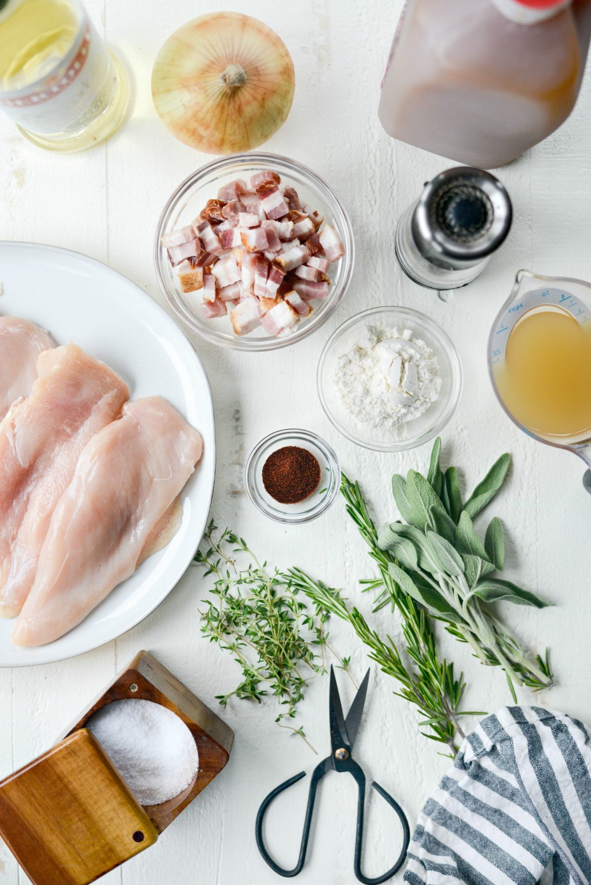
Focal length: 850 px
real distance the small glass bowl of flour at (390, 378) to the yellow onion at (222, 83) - 0.197 meters.
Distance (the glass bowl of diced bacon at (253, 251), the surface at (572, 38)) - 0.201 meters.
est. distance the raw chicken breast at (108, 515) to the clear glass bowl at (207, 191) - 0.218 meters.
